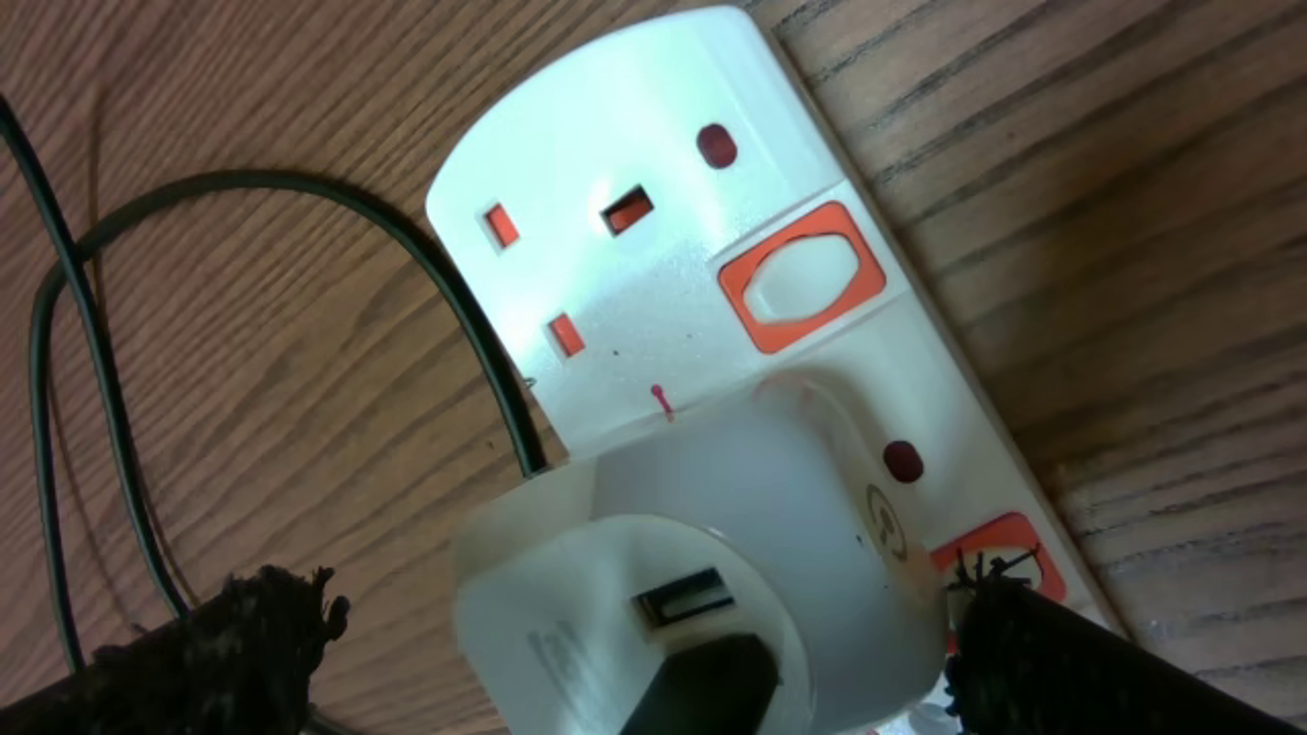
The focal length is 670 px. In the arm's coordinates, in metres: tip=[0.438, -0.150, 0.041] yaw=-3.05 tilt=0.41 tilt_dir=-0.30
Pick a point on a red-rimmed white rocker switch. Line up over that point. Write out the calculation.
Red-rimmed white rocker switch: at (803, 276)
Spot straight below the gripper: (645, 607)
Error right in the image ~ 0.015 m
Error up in the image ~ 0.045 m
Image right, in the arm's axes = (cos(yaw), sin(yaw)) = (cos(-3.05), sin(-3.05)) = (-0.996, -0.091)
Image up, in the arm's axes = (-sin(yaw), cos(yaw)) = (0.091, -0.996)
Move = error right * image right + error up * image up = 0.015 * (-0.996, -0.091) + 0.045 * (0.091, -0.996) = (-0.011, -0.046) m
Goal = tip + move = (0.438, -0.150) + (-0.011, -0.046) = (0.427, -0.196) m
Length of the move = sqrt((-0.011)**2 + (-0.046)**2) = 0.047 m
Lined up before moving (within 0.02 m)? 0.047 >= 0.02, so no
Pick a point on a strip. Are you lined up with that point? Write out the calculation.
Strip: at (611, 123)
Spot straight below the gripper: (645, 607)
Error right in the image ~ -0.015 m
Error up in the image ~ 0.068 m
Image right, in the arm's axes = (cos(yaw), sin(yaw)) = (cos(-3.05), sin(-3.05)) = (-0.996, -0.091)
Image up, in the arm's axes = (-sin(yaw), cos(yaw)) = (0.091, -0.996)
Move = error right * image right + error up * image up = -0.015 * (-0.996, -0.091) + 0.068 * (0.091, -0.996) = (0.021, -0.066) m
Goal = tip + move = (0.438, -0.150) + (0.021, -0.066) = (0.459, -0.216) m
Length of the move = sqrt(0.021**2 + (-0.066)**2) = 0.069 m
Lined up (within 0.02 m)? 0.069 >= 0.02, so no
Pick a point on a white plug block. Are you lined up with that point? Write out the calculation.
White plug block: at (674, 552)
Spot straight below the gripper: (645, 607)
Error right in the image ~ 0.009 m
Error up in the image ~ 0.017 m
Image right, in the arm's axes = (cos(yaw), sin(yaw)) = (cos(-3.05), sin(-3.05)) = (-0.996, -0.091)
Image up, in the arm's axes = (-sin(yaw), cos(yaw)) = (0.091, -0.996)
Move = error right * image right + error up * image up = 0.009 * (-0.996, -0.091) + 0.017 * (0.091, -0.996) = (-0.007, -0.018) m
Goal = tip + move = (0.438, -0.150) + (-0.007, -0.018) = (0.431, -0.168) m
Length of the move = sqrt((-0.007)**2 + (-0.018)**2) = 0.019 m
Lined up (within 0.02 m)? 0.019 < 0.02, so yes
